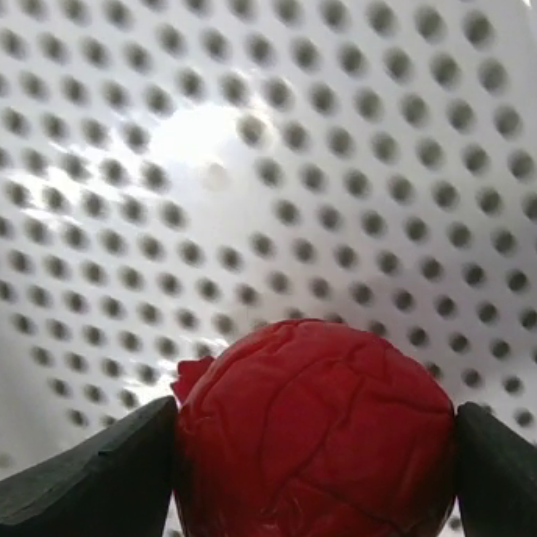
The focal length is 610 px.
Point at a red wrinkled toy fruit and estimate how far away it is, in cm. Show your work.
Location: (316, 461)
Edge pixels: (177, 466), (454, 459)
Size in pixels = sqrt((454 - 177)^2 + (466 - 459)^2) = 277 px
True size: about 5.9 cm
Depth = focal length * true size / size in pixels = 610 * 5.9 / 277 = 13.0 cm
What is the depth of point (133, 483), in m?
0.11
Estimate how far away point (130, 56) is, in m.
0.17
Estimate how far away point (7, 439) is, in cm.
20.2
